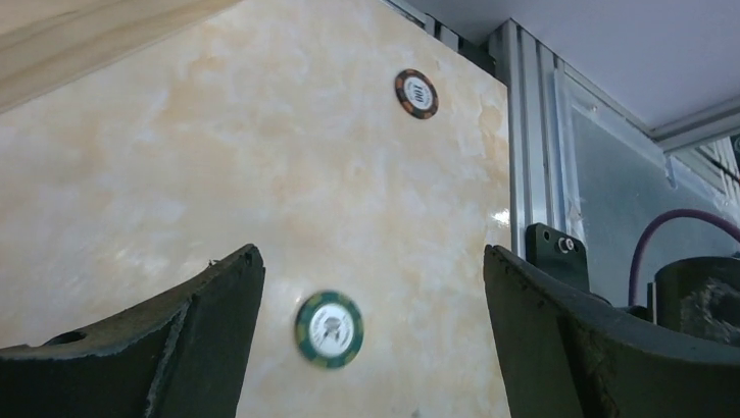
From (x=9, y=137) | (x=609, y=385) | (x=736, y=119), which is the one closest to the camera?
(x=609, y=385)

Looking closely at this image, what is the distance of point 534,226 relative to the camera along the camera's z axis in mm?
352

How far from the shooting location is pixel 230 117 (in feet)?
0.768

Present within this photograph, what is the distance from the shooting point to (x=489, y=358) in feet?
0.972

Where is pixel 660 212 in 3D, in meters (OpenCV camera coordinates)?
(0.342, 0.004, 0.513)

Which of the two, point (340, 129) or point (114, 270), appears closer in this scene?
point (114, 270)

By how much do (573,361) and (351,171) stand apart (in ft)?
0.661

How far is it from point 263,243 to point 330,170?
0.204ft

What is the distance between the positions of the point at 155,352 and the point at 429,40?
1.086ft

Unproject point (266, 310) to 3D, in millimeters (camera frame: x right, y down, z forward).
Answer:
(-51, 50, 218)

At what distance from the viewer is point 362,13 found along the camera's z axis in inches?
12.43

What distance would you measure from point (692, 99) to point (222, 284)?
60.4 centimetres

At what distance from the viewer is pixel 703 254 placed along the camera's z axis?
0.555 metres

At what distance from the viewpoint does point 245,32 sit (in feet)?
0.833

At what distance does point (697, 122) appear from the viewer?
0.533m

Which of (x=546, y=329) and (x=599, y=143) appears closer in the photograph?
(x=546, y=329)

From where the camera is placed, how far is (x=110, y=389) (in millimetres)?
64

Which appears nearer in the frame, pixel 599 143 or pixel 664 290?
pixel 664 290

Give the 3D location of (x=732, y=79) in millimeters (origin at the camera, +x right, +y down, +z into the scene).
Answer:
(404, -145, 480)

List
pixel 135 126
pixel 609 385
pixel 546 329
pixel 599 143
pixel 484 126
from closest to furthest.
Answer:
pixel 609 385
pixel 546 329
pixel 135 126
pixel 484 126
pixel 599 143

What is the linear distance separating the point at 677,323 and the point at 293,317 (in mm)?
202

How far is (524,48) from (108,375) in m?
0.460

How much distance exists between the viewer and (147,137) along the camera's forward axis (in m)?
0.207
